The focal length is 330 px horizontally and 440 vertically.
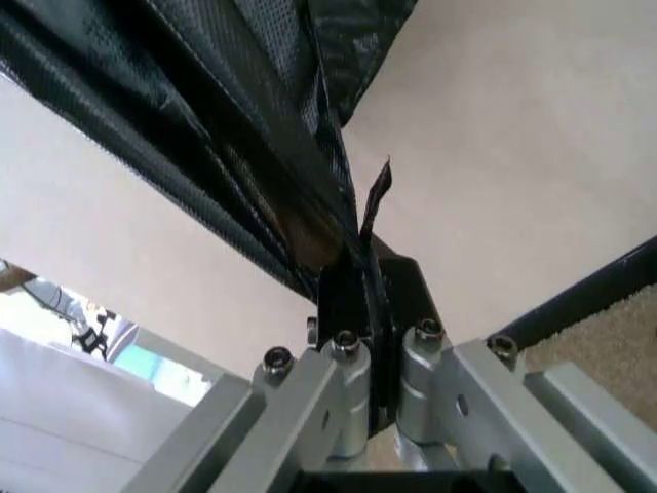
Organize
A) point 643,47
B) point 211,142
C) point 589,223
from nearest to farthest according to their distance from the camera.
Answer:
1. point 211,142
2. point 643,47
3. point 589,223

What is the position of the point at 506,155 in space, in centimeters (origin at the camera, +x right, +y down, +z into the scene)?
(17.8, -6.8, 32.4)

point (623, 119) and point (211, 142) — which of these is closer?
point (211, 142)

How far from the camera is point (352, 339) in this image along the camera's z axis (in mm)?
100

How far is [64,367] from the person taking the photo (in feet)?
3.075

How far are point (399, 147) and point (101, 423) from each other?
3.382ft

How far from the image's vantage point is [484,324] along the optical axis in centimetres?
48.1

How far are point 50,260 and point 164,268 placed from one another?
17.9 cm

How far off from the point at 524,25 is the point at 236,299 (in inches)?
17.29

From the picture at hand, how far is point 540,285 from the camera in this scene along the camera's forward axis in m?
0.422

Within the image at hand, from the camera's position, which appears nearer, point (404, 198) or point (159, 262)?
point (404, 198)

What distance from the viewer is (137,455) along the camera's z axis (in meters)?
0.945

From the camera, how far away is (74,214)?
44.9 centimetres

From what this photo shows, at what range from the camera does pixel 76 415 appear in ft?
2.976

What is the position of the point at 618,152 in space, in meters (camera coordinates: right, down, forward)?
(0.277, -0.067, 0.310)

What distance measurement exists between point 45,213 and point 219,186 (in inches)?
19.05

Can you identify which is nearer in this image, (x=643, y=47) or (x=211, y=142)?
(x=211, y=142)

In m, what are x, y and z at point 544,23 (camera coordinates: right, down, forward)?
(0.171, -0.131, 0.256)

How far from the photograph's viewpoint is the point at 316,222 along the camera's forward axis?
4.88 inches

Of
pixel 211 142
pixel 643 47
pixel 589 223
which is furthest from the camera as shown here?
pixel 589 223

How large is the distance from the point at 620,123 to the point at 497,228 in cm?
12.7

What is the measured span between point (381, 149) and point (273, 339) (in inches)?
13.35

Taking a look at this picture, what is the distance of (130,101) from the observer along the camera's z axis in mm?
104
